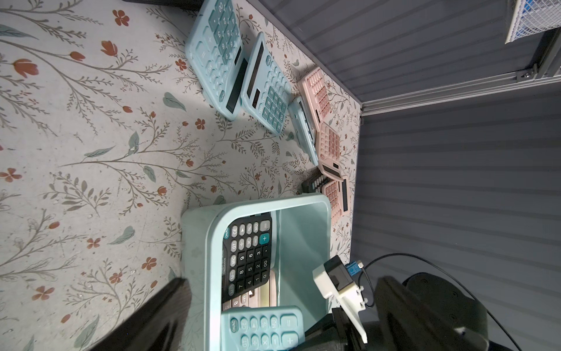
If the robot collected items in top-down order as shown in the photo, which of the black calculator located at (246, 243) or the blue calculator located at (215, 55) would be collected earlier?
The blue calculator

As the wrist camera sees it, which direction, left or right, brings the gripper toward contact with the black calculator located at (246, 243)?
Left

